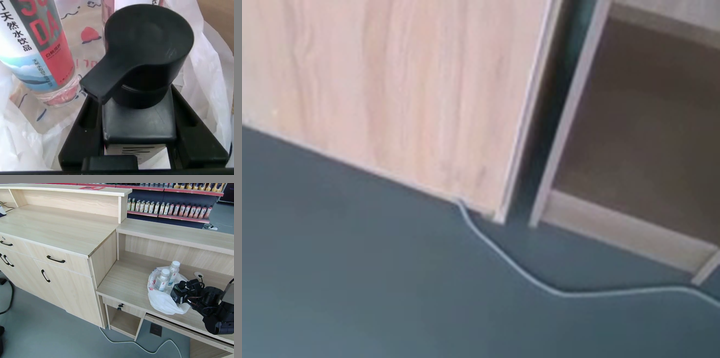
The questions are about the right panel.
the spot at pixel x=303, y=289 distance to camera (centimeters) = 108.0
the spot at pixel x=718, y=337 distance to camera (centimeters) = 111.0
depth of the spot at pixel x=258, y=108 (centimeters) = 103.4
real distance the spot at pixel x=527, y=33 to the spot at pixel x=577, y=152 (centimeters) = 37.3
